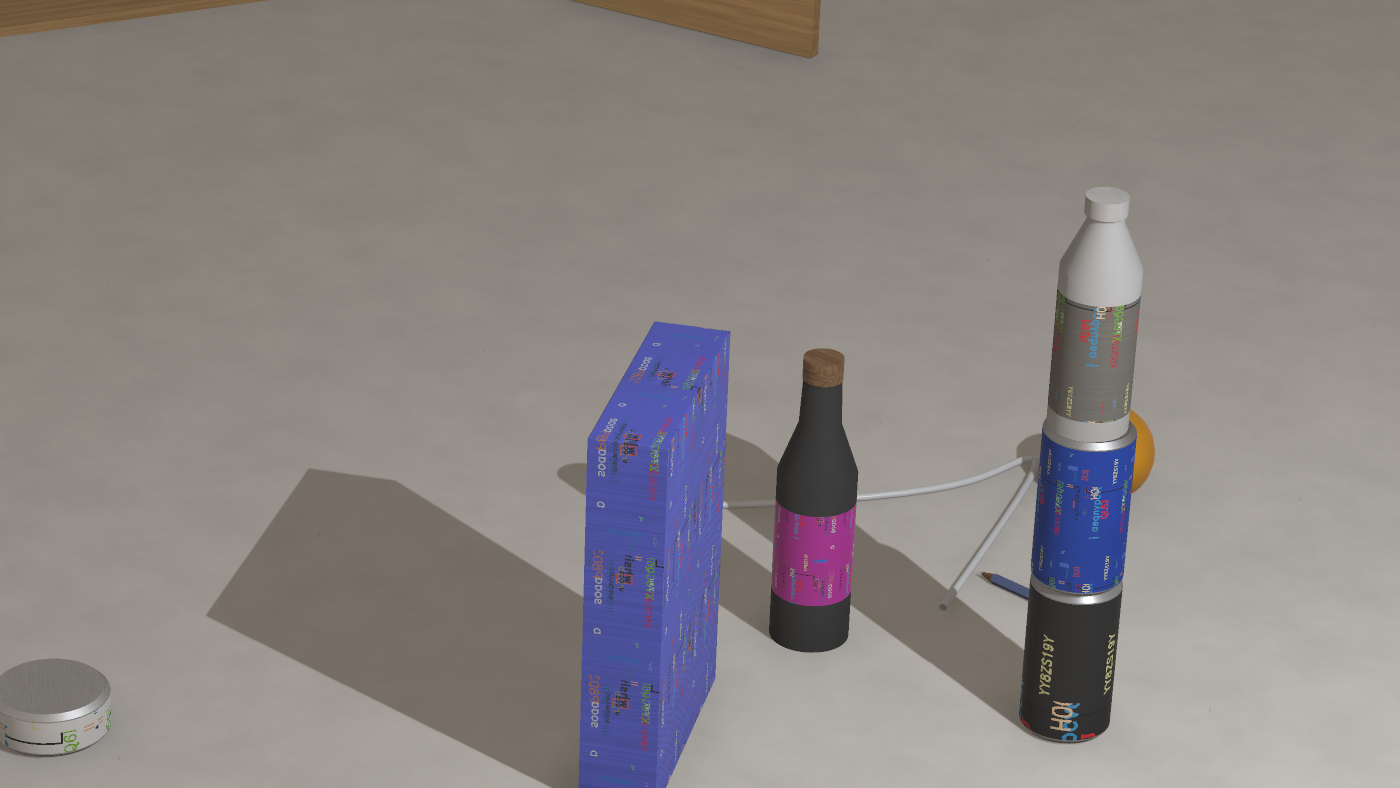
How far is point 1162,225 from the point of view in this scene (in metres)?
3.672

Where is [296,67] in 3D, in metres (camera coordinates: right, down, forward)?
(-0.404, -0.327, 3.945)

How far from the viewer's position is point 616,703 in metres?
2.707

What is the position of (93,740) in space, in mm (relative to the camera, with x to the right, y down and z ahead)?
(-428, 245, 2784)

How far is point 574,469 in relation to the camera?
3193 millimetres

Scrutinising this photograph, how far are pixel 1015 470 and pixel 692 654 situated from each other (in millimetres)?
511

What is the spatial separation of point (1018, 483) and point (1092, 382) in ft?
1.622

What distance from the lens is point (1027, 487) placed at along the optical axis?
3183mm

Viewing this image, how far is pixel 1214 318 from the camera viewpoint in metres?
3.494

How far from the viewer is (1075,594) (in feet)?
9.127

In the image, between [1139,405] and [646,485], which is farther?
[1139,405]

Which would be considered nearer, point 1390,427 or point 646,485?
point 646,485

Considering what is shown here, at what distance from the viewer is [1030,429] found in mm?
3286

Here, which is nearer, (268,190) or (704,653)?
(704,653)

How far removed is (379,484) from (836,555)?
437mm

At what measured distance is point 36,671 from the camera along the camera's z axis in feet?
9.223

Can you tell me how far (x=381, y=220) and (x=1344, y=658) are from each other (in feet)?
3.533
